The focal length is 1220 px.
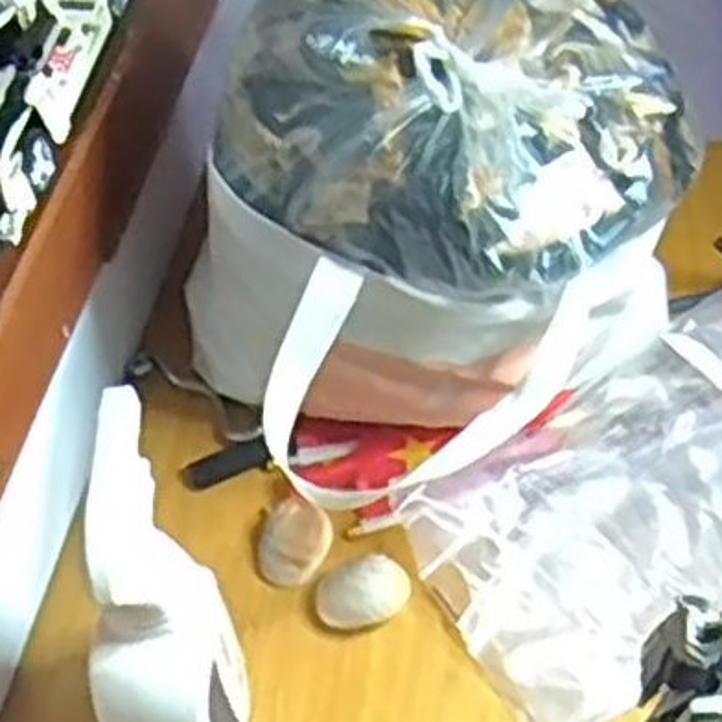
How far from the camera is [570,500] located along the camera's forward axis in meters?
0.727

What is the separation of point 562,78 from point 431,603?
0.314 m

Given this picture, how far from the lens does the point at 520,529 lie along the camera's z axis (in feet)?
2.324

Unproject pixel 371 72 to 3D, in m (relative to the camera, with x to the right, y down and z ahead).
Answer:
(0.005, -0.143, 0.598)

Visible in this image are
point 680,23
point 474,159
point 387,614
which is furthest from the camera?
point 680,23

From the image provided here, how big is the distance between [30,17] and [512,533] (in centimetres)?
39.7

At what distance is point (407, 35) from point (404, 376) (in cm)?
20.0

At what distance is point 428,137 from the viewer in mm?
587

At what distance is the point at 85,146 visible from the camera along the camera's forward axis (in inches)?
26.60

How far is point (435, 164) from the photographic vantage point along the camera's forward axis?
0.581m

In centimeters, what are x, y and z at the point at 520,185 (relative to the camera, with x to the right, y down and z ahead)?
(7.7, -8.5, 58.2)

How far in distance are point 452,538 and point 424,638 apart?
0.063 meters

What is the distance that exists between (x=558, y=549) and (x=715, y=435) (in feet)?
0.448

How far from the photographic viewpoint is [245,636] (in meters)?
0.718

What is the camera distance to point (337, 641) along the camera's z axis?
0.717 meters

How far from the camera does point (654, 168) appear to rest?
629mm

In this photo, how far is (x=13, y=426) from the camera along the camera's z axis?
61.1cm

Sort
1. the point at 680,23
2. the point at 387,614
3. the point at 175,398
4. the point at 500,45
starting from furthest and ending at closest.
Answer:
1. the point at 680,23
2. the point at 175,398
3. the point at 387,614
4. the point at 500,45

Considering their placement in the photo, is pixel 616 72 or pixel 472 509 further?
pixel 472 509

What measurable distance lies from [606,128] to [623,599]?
0.269 metres

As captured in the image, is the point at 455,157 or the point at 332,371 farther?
the point at 332,371

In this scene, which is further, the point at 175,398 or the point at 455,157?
the point at 175,398

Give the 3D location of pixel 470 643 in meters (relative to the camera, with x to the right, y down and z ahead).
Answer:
(0.062, 0.159, 0.695)
